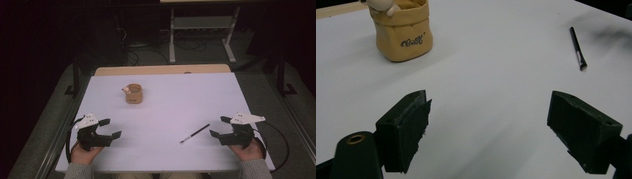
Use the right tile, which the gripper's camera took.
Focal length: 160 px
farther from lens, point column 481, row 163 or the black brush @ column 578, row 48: The black brush @ column 578, row 48.
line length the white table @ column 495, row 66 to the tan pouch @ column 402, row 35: 14.7 centimetres.
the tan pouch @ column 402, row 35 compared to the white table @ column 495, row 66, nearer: The tan pouch.
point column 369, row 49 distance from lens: 26.4 centimetres.
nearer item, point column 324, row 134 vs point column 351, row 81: Point column 324, row 134.
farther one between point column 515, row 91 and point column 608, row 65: Point column 608, row 65.
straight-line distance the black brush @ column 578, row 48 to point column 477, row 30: 20.7 centimetres.
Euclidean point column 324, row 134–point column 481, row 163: 16.8 centimetres.
